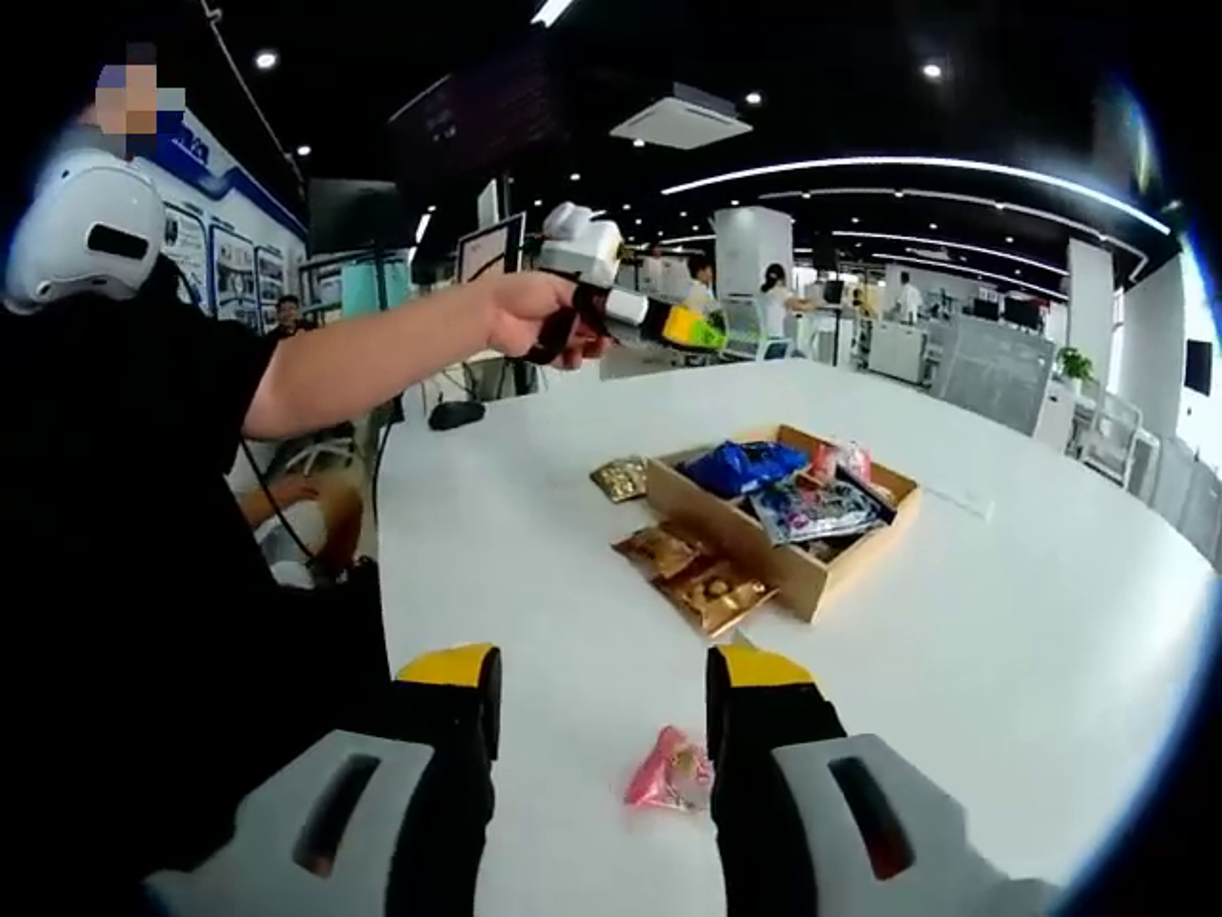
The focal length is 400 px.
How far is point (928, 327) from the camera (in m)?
3.696
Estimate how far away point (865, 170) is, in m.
2.902
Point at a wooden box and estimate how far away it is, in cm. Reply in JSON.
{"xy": [804, 581], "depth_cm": 23.3}
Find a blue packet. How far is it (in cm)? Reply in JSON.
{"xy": [736, 469], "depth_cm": 29.0}
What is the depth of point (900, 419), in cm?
61.1
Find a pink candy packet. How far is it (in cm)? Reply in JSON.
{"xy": [673, 778], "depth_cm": 13.5}
